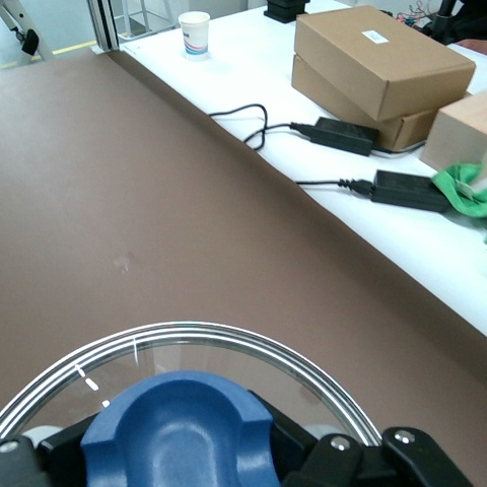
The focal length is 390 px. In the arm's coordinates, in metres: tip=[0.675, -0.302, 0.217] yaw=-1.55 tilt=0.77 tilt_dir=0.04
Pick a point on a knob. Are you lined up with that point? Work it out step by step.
Knob: pixel (181, 431)
Going straight down, the gripper lands at: (217, 484)
Error right in the picture ≈ 0.000 m
Error up in the picture ≈ -0.023 m (measured parallel to the ground, though from here the point appears above the landing spot)
Picture right, in the arm's axes = (cos(yaw), sin(yaw)) = (cos(-1.55), sin(-1.55)) = (0.021, -1.000)
Picture up, in the arm's axes = (-sin(yaw), cos(yaw)) = (1.000, 0.021)
Move = error right * picture right + error up * picture up = 0.000 * (0.021, -1.000) + (-0.023) * (1.000, 0.021) = (-0.023, 0.000) m
Goal = tip + move = (0.675, -0.302) + (-0.023, 0.000) = (0.652, -0.302) m
Length of the move = sqrt((-0.023)^2 + 0.000^2) = 0.023 m
Lined up (within 0.02 m)? 0.023 >= 0.02, so no
